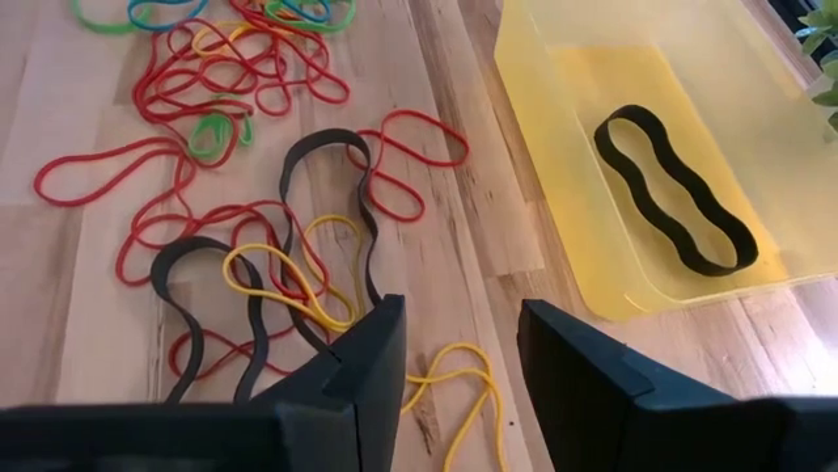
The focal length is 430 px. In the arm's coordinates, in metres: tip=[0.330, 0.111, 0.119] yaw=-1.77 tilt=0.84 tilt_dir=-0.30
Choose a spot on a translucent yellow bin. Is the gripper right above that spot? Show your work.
Translucent yellow bin: at (676, 57)
Going straight down, the gripper lands at: (419, 383)
Offset right in the image: about 0.226 m
Offset up in the image: about 0.282 m
Image right, in the arm's axes = (cos(yaw), sin(yaw)) = (cos(-1.77), sin(-1.77)) = (-0.198, -0.980)
Image up, in the arm's axes = (-sin(yaw), cos(yaw)) = (0.980, -0.198)
Move = offset right * image right + offset up * image up = 0.226 * (-0.198, -0.980) + 0.282 * (0.980, -0.198) = (0.232, -0.277) m
Target = tip + move = (0.330, 0.111) + (0.232, -0.277) = (0.562, -0.166) m
Length of the move = sqrt(0.232^2 + (-0.277)^2) = 0.361 m
Lined up (within 0.02 m)? 0.361 >= 0.02, so no
